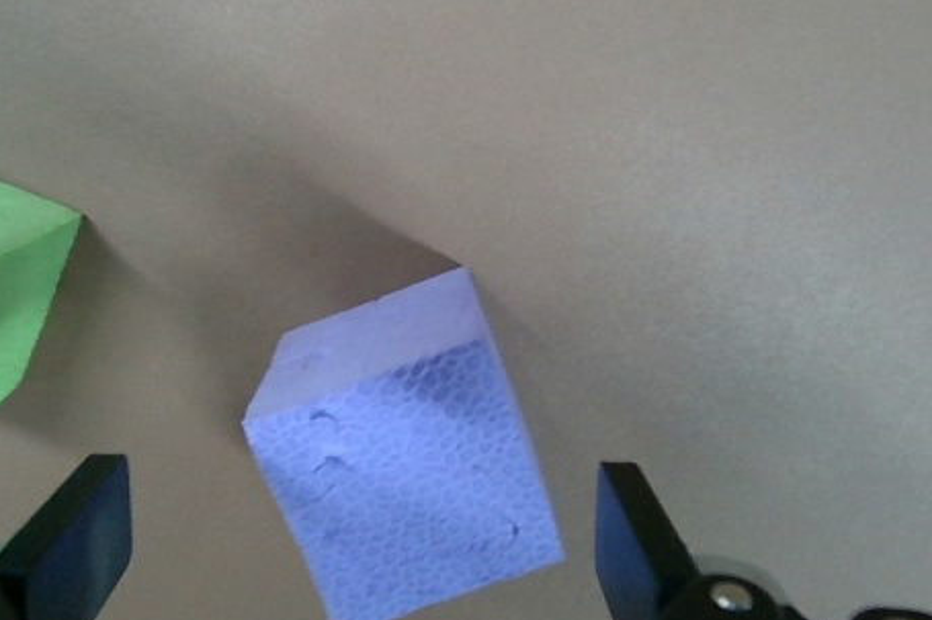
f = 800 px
- Would the fingertips stop short of the purple block @ (382, 422) with the gripper advancing 3 cm?
(1) Yes (2) No
- 2
- Quick check: is the purple block @ (382, 422) more than 3 cm off the gripper's aim line?
(1) Yes (2) No
- 2
